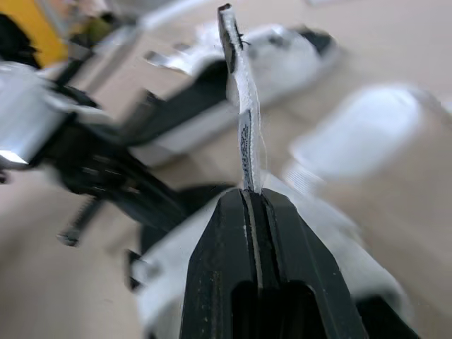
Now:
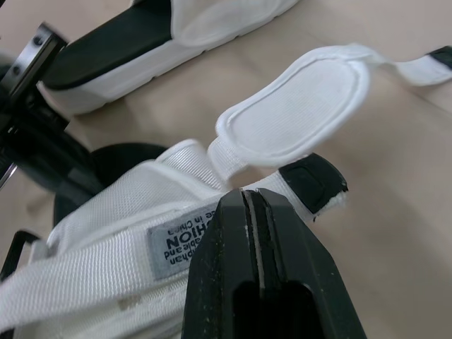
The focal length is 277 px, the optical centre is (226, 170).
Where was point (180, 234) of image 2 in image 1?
hidden
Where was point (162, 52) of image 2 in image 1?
[221, 112]
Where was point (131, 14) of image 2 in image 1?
[192, 87]
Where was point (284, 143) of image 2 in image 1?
[351, 164]
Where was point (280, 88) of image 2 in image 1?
[337, 125]
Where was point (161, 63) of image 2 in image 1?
[220, 122]
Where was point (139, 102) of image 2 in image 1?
[201, 154]
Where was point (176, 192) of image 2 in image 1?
hidden
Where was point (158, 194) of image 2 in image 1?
hidden
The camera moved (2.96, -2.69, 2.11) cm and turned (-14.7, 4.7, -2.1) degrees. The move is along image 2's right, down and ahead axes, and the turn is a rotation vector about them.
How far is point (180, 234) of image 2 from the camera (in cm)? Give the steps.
In image 1: hidden, so can't triangulate
Depth ~ 9.6 cm
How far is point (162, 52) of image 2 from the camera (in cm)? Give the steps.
In image 1: (221, 112)
Lens distortion: small
Corrected for the turn = (221, 112) rotated by (14.7, -4.7, 2.1) degrees = (200, 31)
Shift in x = 200 - 162 = 38 px
Pixels from centre = 200 - 226 = -26 px
Depth = (focal length * move right - pixels from centre * move ahead) / shift = (277 * 2.96 - (-26) * 2.11) / 38 = (819.92 - (-54.86)) / 38 = 874.78 / 38 = 23.0 cm
